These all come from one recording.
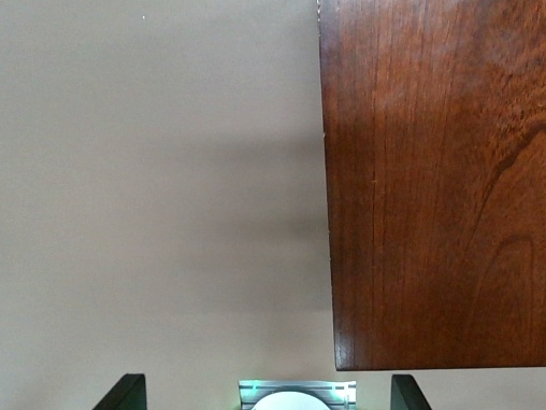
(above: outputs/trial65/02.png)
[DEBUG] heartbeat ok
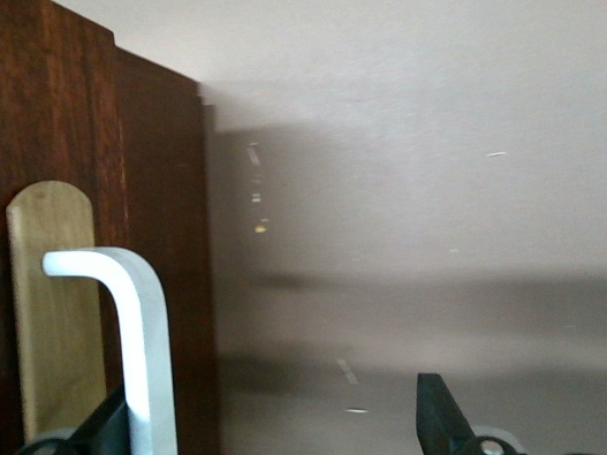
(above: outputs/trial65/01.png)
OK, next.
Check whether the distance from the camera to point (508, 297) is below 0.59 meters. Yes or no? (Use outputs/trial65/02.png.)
yes

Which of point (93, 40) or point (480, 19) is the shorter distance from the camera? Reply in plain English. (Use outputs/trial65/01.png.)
Point (93, 40) is nearer.

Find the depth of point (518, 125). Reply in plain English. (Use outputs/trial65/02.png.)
0.289 meters, roughly.

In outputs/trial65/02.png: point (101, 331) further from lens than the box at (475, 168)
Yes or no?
yes

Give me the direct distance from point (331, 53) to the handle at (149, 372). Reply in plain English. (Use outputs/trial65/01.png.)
That's roughly 0.194 meters.

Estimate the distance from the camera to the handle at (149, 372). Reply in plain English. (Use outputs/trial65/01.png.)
About 0.126 meters from the camera.

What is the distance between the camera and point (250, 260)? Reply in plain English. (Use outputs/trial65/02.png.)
About 0.593 meters from the camera.

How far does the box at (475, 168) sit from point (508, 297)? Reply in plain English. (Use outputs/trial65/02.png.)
approx 0.124 meters

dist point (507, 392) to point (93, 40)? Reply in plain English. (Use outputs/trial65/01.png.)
It comes to 0.253 meters.

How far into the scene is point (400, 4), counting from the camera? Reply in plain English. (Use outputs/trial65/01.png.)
About 0.233 meters from the camera.

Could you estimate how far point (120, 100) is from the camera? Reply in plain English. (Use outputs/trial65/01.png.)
Roughly 0.209 meters.

